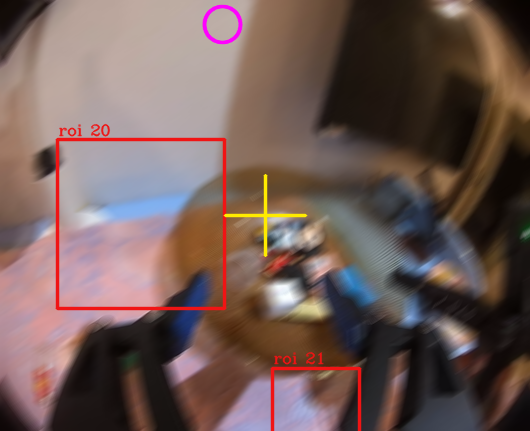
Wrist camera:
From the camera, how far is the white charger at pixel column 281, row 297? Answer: 16.5 centimetres.
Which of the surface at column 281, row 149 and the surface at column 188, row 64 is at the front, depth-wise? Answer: The surface at column 188, row 64.
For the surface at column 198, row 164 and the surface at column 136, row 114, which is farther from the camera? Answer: The surface at column 198, row 164.
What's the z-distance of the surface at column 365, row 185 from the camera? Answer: 52.9 centimetres.
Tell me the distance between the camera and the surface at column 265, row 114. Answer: 28.9 centimetres.
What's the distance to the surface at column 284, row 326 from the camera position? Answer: 19.1 centimetres.
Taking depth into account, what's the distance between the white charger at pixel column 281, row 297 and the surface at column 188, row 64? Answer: 29.2 centimetres.
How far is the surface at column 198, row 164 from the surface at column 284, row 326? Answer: 26.2 centimetres.
